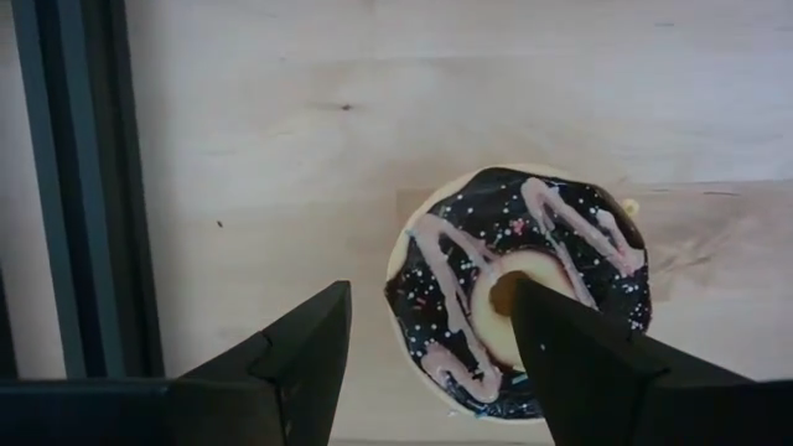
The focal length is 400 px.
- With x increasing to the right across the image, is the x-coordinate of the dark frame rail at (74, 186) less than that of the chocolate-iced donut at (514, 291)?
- Yes
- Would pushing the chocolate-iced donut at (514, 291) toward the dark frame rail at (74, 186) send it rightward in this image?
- No
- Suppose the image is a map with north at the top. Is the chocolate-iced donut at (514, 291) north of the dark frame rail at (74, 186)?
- No
